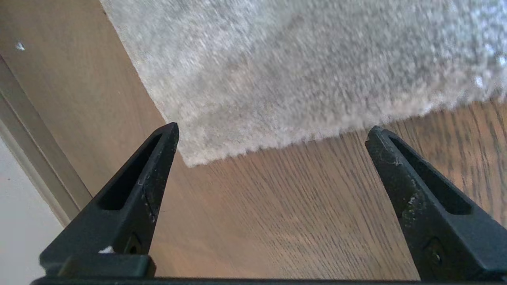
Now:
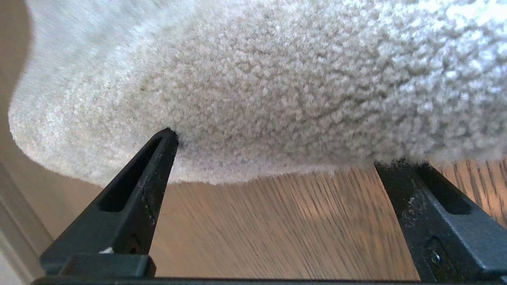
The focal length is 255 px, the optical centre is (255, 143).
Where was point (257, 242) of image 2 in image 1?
[317, 173]
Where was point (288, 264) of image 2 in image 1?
[353, 195]
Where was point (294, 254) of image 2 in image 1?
[362, 182]
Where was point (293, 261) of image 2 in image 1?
[359, 191]
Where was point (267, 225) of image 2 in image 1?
[330, 152]
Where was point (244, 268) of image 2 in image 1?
[299, 203]
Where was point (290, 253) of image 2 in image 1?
[356, 182]
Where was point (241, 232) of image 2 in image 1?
[297, 163]
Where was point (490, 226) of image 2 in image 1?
on the gripper
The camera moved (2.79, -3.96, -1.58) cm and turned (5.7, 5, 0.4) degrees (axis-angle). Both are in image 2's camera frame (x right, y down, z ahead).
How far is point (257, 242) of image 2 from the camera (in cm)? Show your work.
In image 1: (317, 173)
Lens distortion: small
With the camera's turn undone = (317, 173) rotated by (-5.7, -5, -0.4) degrees = (295, 198)
Shift in y = 198 - 242 = -44 px
Pixels from centre = 198 - 143 = 55 px
Depth = (focal length * move down - pixels from centre * move ahead) / shift = (255 * (-3.96) - 55 * (-1.58)) / (-44) = (-1009.8 - (-86.9)) / (-44) = -922.9 / (-44) = 21.0 cm
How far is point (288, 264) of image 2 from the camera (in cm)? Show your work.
In image 1: (353, 195)
Lens distortion: small
With the camera's turn undone = (353, 195) rotated by (-5.7, -5, -0.4) degrees = (331, 219)
Shift in y = 219 - 264 = -45 px
Pixels from centre = 219 - 143 = 76 px
Depth = (focal length * move down - pixels from centre * move ahead) / shift = (255 * (-3.96) - 76 * (-1.58)) / (-45) = (-1009.8 - (-120.08)) / (-45) = -889.72 / (-45) = 19.8 cm
